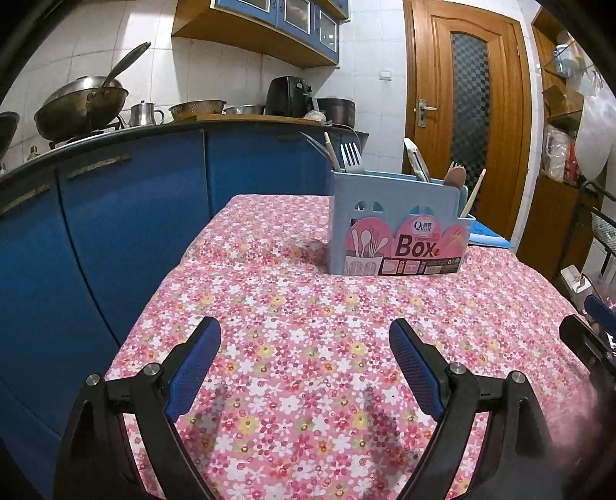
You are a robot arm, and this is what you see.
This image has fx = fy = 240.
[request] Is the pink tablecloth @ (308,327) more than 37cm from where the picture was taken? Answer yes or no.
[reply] no
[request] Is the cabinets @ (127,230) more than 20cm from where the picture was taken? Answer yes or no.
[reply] yes
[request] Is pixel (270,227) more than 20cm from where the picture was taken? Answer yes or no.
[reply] yes
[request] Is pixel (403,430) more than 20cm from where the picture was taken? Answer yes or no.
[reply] no
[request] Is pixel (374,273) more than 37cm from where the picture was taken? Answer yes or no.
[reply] no
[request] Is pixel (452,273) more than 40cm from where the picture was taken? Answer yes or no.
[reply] no
